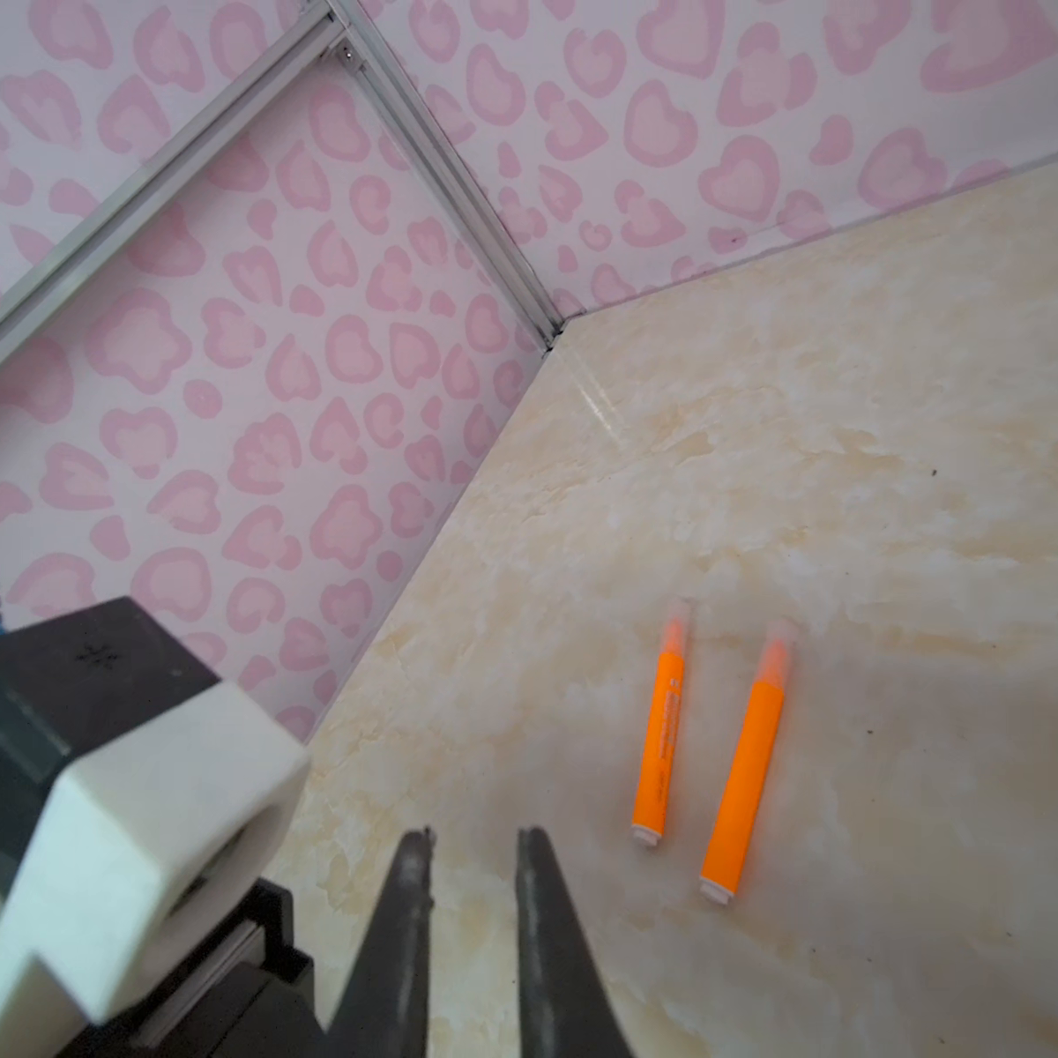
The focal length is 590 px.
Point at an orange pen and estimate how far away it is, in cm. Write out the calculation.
Position in the image: (731, 835)
Endpoints: (713, 899), (790, 620)
Size in the image = √((790 − 713)² + (899 − 620)²) = 289 px
Real size ≈ 13.6 cm
Distance = focal length × real size / size in the image = 590 × 13.6 / 289 = 27.8 cm
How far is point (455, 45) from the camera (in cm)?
59.7
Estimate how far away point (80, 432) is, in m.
0.526
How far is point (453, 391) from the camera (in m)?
0.751
